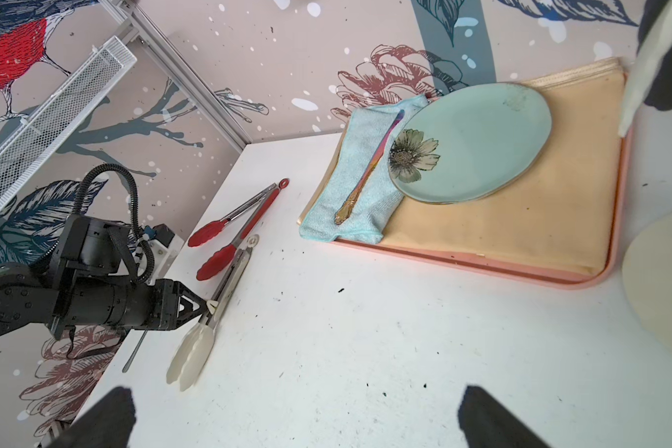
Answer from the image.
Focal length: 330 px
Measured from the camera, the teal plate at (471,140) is 45 centimetres away.
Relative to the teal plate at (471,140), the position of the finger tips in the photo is lower.
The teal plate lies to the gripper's right.
